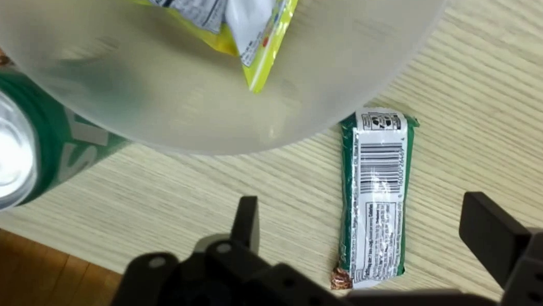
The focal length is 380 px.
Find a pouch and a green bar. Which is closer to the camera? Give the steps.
Pouch: at (247, 12), depth ≈ 18.3 cm
Green bar: at (380, 201), depth ≈ 23.5 cm
Compare the depths: 18.3 < 23.5
Answer: pouch
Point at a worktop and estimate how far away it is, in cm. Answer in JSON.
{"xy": [513, 113], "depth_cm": 24.5}
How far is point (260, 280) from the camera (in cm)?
9.0
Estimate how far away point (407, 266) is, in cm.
27.5
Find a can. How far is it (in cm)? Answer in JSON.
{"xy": [12, 139], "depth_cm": 14.0}
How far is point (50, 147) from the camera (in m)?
0.146
